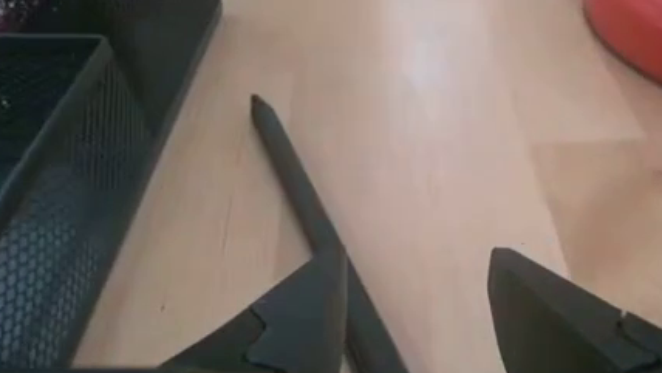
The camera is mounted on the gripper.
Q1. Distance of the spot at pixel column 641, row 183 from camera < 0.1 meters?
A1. no

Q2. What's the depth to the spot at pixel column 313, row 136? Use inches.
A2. 7.8 inches

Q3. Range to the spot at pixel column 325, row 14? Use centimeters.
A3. 26.2 centimeters

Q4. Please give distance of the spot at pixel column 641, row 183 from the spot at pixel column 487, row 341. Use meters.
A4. 0.086 meters

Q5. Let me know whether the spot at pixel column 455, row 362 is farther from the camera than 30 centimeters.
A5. no

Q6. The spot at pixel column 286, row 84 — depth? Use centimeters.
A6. 22.4 centimeters

